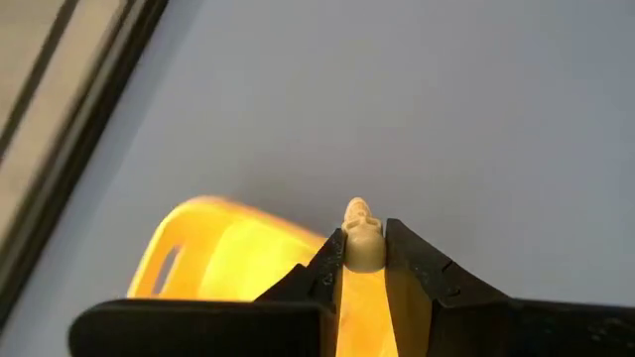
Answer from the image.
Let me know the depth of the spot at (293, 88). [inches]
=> 9.0 inches
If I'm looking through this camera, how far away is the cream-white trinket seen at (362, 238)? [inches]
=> 3.8 inches
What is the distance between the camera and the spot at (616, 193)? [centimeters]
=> 18.6 centimeters
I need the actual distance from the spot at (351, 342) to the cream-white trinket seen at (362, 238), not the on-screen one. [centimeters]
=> 13.8 centimeters
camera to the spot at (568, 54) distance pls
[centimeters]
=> 19.7 centimeters
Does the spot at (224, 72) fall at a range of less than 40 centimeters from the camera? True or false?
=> true
